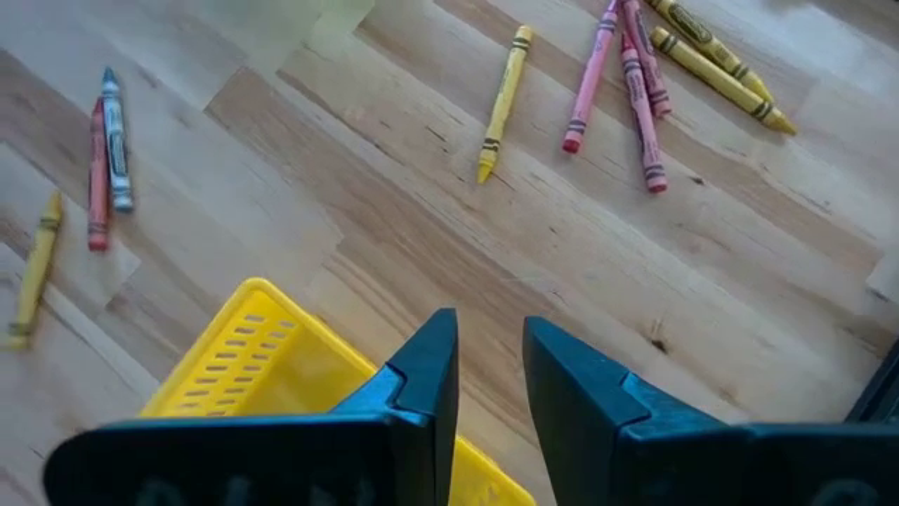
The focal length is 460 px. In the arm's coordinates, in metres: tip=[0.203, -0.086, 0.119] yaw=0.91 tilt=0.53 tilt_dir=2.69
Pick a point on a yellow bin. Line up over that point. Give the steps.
Yellow bin: at (270, 364)
Going straight down, the gripper lands at: (509, 328)
Error right in the image ≈ -0.126 m
Error up in the image ≈ -0.020 m
Image right, in the arm's axes = (cos(yaw), sin(yaw)) = (cos(0.91), sin(0.91)) = (0.614, 0.790)
Image up, in the arm's axes = (-sin(yaw), cos(yaw)) = (-0.790, 0.614)
Move = error right × image right + error up × image up = -0.126 × (0.614, 0.790) + (-0.020) × (-0.790, 0.614) = (-0.062, -0.112) m
Goal = tip + move = (0.203, -0.086) + (-0.062, -0.112) = (0.141, -0.198) m
Distance to move = √((-0.062)² + (-0.112)²) = 0.128 m
Lined up to begin with (within 0.02 m)? 0.128 ≥ 0.02, so no
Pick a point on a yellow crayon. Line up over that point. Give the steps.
Yellow crayon: at (488, 156)
Going straight down, the gripper lands at: (509, 328)
Error right in the image ≈ -0.011 m
Error up in the image ≈ 0.092 m
Image right, in the arm's axes = (cos(yaw), sin(yaw)) = (cos(0.91), sin(0.91)) = (0.614, 0.790)
Image up, in the arm's axes = (-sin(yaw), cos(yaw)) = (-0.790, 0.614)
Move = error right × image right + error up × image up = -0.011 × (0.614, 0.790) + 0.092 × (-0.790, 0.614) = (-0.079, 0.048) m
Goal = tip + move = (0.203, -0.086) + (-0.079, 0.048) = (0.124, -0.038) m
Distance to move = √((-0.079)² + 0.048²) = 0.092 m
Lined up to begin with (within 0.02 m)? 0.092 ≥ 0.02, so no
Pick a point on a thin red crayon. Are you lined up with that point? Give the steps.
Thin red crayon: at (99, 183)
Going straight down, the gripper lands at: (509, 328)
Error right in the image ≈ -0.238 m
Error up in the image ≈ 0.083 m
Image right, in the arm's axes = (cos(yaw), sin(yaw)) = (cos(0.91), sin(0.91)) = (0.614, 0.790)
Image up, in the arm's axes = (-sin(yaw), cos(yaw)) = (-0.790, 0.614)
Move = error right × image right + error up × image up = -0.238 × (0.614, 0.790) + 0.083 × (-0.790, 0.614) = (-0.212, -0.137) m
Goal = tip + move = (0.203, -0.086) + (-0.212, -0.137) = (-0.009, -0.223) m
Distance to move = √((-0.212)² + (-0.137)²) = 0.252 m
Lined up (within 0.02 m)? 0.252 ≥ 0.02, so no
